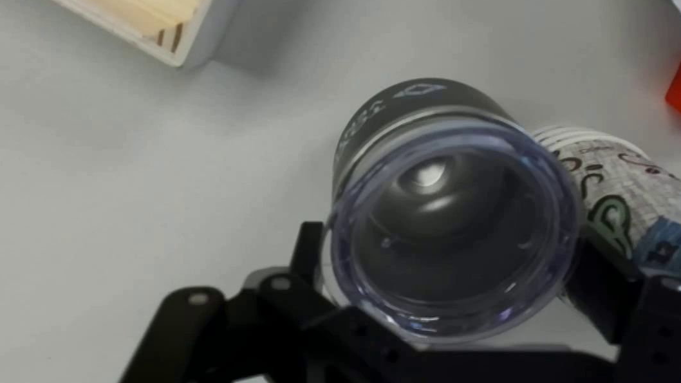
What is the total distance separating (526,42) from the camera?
24.7 centimetres

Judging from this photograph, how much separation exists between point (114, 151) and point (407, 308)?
0.18 metres

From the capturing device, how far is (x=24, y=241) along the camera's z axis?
0.27 m

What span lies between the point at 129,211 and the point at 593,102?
26.6cm

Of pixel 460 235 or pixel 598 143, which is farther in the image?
pixel 598 143

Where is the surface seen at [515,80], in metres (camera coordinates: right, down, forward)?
(0.095, -0.060, 0.253)

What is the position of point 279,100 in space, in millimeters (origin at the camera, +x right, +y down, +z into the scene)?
(-32, -49, 251)

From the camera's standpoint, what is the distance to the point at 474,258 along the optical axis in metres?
0.17

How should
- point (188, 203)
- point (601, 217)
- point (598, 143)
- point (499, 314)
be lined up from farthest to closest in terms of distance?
point (188, 203) → point (598, 143) → point (601, 217) → point (499, 314)

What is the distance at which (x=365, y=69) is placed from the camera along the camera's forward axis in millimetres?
247

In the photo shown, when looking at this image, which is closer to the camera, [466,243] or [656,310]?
[656,310]

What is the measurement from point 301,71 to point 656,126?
20.3 centimetres

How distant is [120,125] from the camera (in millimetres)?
252

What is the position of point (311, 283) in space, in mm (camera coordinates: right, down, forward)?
(-8, 24, 126)

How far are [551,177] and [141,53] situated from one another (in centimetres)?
20.2

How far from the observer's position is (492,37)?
245 millimetres

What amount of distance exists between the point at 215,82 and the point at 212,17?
0.06 meters

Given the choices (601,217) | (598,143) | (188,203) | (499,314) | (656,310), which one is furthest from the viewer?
(188,203)

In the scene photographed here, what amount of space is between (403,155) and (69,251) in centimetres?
22.4

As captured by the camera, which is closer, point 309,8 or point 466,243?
point 466,243

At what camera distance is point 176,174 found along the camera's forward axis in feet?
0.86

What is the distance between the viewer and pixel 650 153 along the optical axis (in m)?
0.27

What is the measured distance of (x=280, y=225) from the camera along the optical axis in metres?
0.28
